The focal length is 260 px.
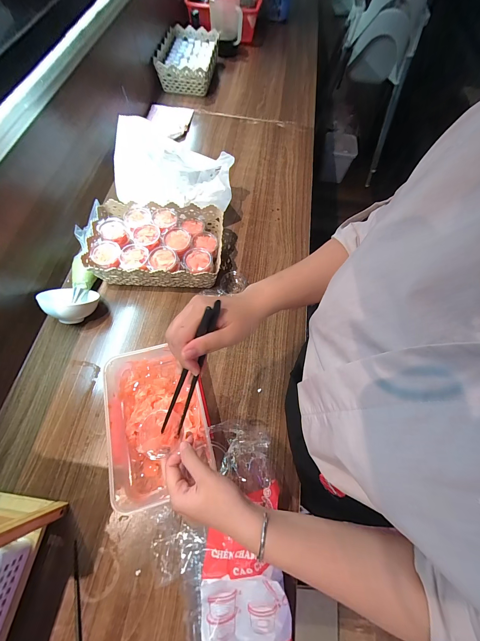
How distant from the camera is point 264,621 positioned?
351 millimetres

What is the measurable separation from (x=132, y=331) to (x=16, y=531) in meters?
0.35

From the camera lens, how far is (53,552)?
0.43 meters

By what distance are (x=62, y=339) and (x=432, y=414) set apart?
64.9 cm

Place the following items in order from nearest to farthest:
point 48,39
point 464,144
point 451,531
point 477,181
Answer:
point 451,531 < point 477,181 < point 464,144 < point 48,39

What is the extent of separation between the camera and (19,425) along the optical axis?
0.50 m

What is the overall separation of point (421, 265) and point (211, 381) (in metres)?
0.44

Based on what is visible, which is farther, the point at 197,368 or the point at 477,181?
the point at 197,368

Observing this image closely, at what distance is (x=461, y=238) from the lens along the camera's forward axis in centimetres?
16.9

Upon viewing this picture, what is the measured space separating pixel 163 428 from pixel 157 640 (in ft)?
1.12

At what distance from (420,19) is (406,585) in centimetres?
235.2

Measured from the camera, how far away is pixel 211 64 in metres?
0.87

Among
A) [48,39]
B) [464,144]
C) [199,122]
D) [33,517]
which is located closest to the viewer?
[464,144]

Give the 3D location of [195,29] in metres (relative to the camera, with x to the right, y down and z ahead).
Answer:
(-0.164, -1.058, 0.936)

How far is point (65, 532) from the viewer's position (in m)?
0.44

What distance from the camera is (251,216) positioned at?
2.417ft

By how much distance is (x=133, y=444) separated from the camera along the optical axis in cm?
47.1

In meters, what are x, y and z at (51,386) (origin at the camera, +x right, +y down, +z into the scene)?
(-0.386, 0.135, 0.525)

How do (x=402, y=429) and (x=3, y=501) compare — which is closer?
(x=402, y=429)

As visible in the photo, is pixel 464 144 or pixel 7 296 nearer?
pixel 464 144

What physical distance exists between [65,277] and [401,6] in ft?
6.47

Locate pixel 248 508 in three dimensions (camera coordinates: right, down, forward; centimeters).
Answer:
(1.0, 21.6, 29.5)

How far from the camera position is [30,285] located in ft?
1.78
